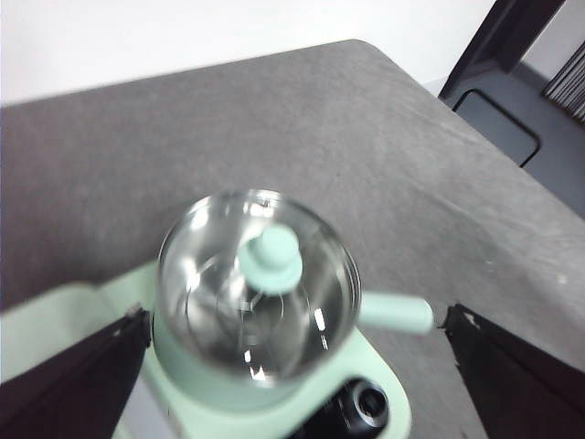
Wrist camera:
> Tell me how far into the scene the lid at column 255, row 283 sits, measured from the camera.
292 mm
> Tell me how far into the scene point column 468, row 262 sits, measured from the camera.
601 mm
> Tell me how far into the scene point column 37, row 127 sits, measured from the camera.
514 mm
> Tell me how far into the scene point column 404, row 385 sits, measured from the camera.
457 mm
